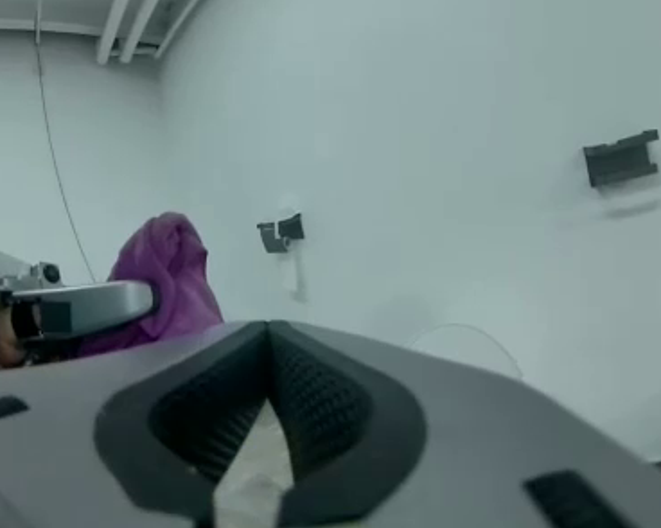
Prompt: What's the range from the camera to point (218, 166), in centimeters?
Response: Its depth is about 132.0 cm.

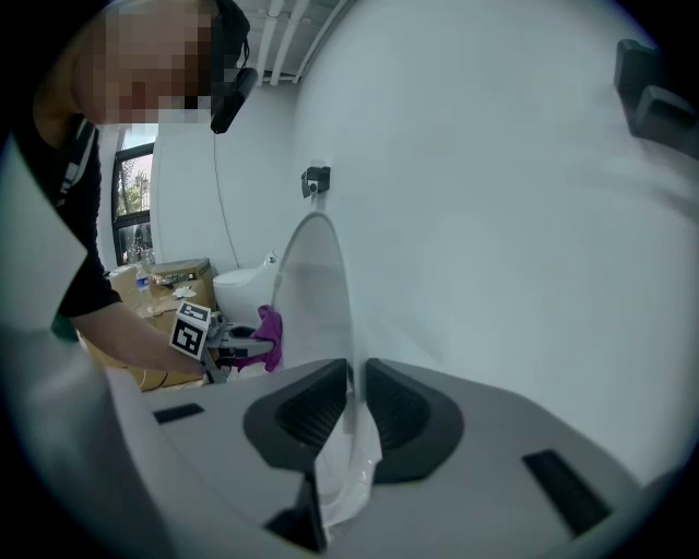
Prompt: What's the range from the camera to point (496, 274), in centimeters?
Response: Its depth is about 23.4 cm.

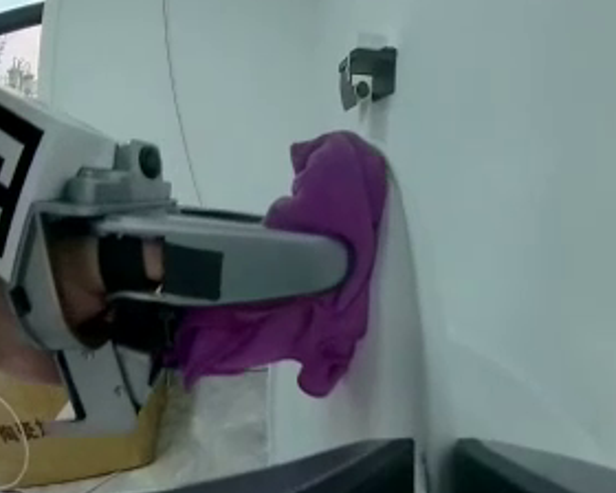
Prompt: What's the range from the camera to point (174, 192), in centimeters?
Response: Its depth is about 186.5 cm.

